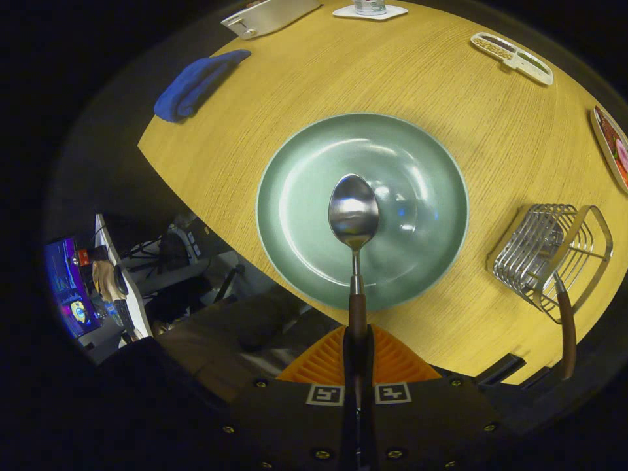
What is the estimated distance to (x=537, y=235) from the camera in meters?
0.118

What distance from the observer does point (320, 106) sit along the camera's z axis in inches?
8.62

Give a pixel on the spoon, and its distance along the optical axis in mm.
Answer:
(354, 216), 173 mm

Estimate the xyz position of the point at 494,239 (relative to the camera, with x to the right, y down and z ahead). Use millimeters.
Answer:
(188, 3, 169)

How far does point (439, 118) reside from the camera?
6.82 inches

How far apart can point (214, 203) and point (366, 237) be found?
0.745ft

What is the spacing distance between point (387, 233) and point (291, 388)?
0.179 m

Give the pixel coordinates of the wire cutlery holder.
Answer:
(548,252)

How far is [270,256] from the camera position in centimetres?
22.1

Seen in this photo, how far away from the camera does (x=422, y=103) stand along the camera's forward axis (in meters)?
0.177

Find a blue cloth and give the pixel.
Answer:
[195, 85]

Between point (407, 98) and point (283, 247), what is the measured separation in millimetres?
244

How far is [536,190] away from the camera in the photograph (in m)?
0.138

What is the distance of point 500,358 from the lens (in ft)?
0.535

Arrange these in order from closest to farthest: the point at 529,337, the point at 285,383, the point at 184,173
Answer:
the point at 285,383, the point at 529,337, the point at 184,173

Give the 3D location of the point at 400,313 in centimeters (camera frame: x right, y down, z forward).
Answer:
(9.4, 10.2, 21.4)

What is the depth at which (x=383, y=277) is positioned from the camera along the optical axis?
20.6 centimetres

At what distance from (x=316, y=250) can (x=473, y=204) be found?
0.177 metres

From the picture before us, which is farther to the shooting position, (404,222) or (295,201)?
(295,201)

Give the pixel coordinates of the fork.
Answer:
[566,327]

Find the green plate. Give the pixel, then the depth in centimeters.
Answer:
[303,163], 22.0 centimeters

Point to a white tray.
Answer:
(512, 57)
